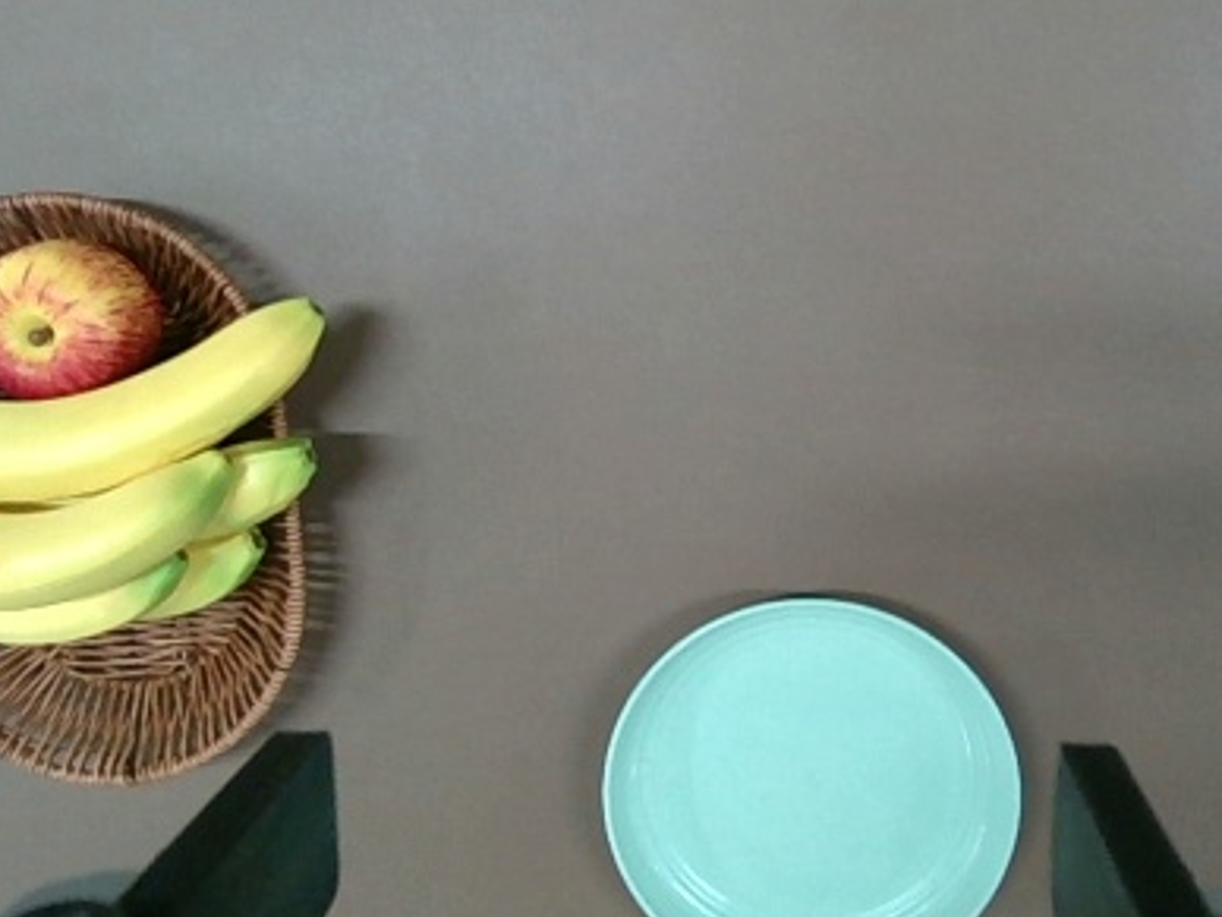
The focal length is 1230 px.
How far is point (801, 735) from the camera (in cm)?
59.9
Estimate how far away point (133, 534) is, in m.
0.497
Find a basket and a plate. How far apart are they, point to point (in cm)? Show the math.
Basket: at (105, 720), depth ≈ 59.5 cm
Plate: at (814, 789), depth ≈ 60.2 cm
Offset across the image ≈ 35.0 cm
Depth offset = 60.2 - 59.5 = 0.7 cm
Distance = √(offset across the image² + depth offset²) = √(35.0² + 0.7²) = 35.0 cm
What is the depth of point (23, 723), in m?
0.588
